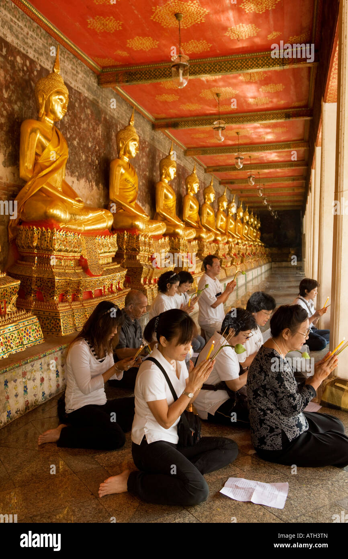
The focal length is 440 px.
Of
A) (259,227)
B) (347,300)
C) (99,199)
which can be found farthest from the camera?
(259,227)

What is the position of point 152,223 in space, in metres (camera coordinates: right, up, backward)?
(-0.32, 0.83, -6.53)

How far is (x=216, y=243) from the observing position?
12.3 meters

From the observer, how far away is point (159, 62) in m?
5.70

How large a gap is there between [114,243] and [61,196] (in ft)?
3.76

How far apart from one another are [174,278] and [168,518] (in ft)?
8.65

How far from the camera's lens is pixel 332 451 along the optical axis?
7.86 feet

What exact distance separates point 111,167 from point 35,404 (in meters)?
3.97

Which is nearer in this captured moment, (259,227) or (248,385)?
(248,385)

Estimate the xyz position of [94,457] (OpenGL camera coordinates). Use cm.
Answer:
(-48, -107, -262)

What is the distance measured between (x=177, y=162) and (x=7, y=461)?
8.68 meters

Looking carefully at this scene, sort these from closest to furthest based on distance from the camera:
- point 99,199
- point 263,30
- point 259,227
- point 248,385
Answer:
1. point 248,385
2. point 263,30
3. point 99,199
4. point 259,227

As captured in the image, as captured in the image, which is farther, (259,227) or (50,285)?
(259,227)

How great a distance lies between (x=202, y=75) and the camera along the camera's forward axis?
18.5ft

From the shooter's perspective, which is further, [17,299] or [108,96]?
[108,96]

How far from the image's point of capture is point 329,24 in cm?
422

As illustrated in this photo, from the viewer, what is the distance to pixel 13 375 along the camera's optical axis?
306 cm

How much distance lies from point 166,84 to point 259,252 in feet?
61.9

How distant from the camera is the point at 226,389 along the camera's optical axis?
296cm

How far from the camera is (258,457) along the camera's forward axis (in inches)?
101

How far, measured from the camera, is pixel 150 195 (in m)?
8.51

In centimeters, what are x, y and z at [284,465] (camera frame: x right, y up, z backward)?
(62, -104, -246)

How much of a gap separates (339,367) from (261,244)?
23.2 m
